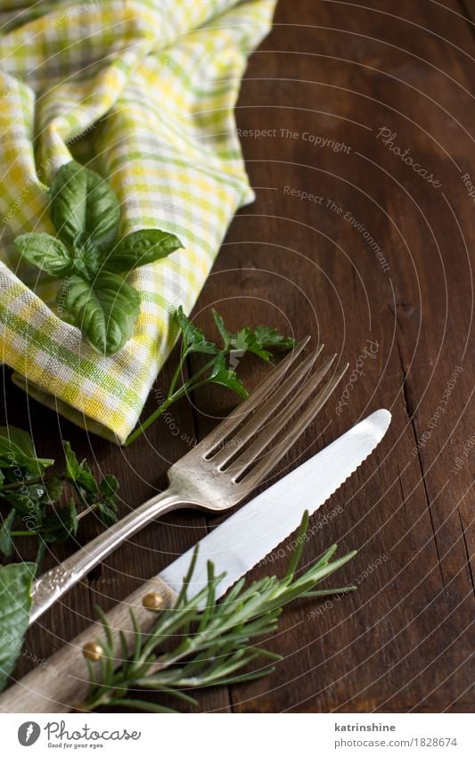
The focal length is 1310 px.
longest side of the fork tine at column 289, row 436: 5.7 cm
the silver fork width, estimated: 2.5 cm
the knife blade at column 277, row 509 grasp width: 1.7 cm
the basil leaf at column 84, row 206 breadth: 3.5 cm
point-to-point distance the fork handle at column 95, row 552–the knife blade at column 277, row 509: 6.3 cm
